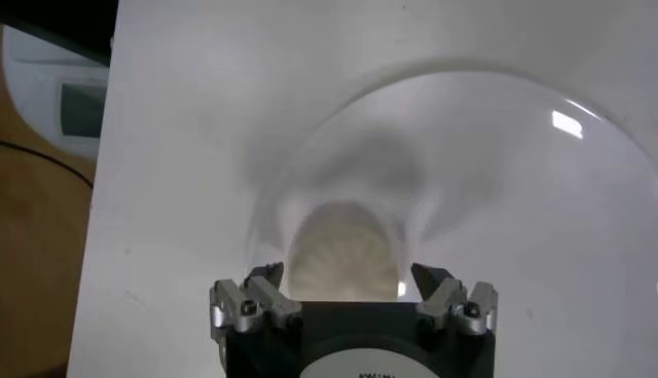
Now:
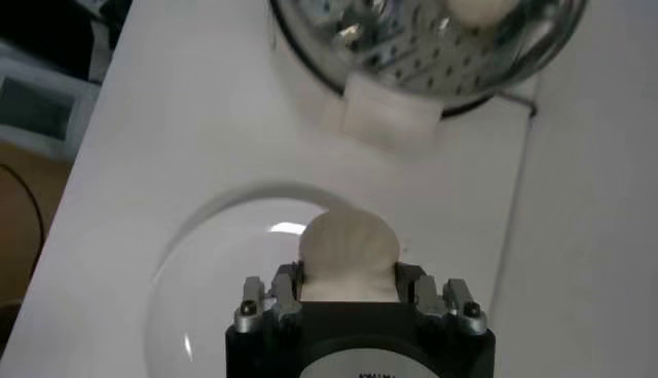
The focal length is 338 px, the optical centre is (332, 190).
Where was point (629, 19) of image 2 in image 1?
out of view
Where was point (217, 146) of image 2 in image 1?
[301, 74]
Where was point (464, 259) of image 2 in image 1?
out of view
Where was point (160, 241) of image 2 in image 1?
[244, 232]
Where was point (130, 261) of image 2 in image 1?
[206, 268]
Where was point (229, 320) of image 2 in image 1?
hidden
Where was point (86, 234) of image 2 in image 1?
[141, 237]
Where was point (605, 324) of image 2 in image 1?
out of view
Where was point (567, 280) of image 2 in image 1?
out of view
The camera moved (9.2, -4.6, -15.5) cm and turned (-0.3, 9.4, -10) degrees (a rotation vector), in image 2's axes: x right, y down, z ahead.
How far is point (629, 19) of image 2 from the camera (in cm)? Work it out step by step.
Match in image 1: out of view, so can't triangulate
Estimated depth ~ 51.7 cm
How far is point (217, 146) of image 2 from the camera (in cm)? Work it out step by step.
Match in image 1: (301, 74)
Lens distortion: small
With the camera's turn undone = (301, 74) rotated by (0.3, -9.4, 10) degrees = (266, 61)
Parallax in y = 61 - 146 = -85 px
Pixels from centre = 61 - 190 = -129 px
Depth = (focal length * move down - pixels from centre * move ahead) / parallax = (338 * (-4.6) - (-129) * (-15.5)) / (-85) = (-1554.8 - 1999.5) / (-85) = -3554.3 / (-85) = 41.8 cm
